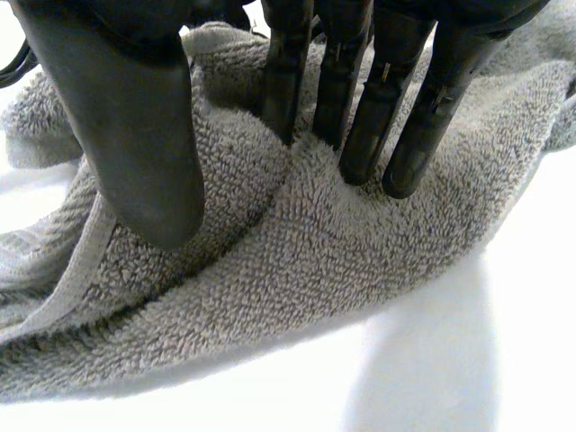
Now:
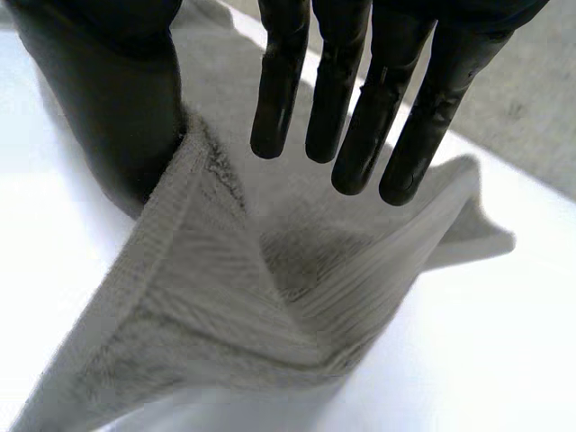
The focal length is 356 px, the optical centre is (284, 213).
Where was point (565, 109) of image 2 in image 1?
out of view
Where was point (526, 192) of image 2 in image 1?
out of view
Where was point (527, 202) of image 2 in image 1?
out of view
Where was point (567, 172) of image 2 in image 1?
out of view
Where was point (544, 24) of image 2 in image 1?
out of view
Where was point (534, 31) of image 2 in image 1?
out of view
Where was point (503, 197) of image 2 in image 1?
out of view
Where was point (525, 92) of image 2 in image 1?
out of view
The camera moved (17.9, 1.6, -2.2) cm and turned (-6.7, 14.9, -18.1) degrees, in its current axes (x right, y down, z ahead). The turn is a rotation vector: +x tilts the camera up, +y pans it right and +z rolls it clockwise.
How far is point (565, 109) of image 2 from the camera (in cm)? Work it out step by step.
Match in image 1: out of view, so can't triangulate
Depth ≈ 50.3 cm
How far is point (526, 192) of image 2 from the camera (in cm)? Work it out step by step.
Match in image 1: out of view, so can't triangulate
Depth ≈ 50.0 cm
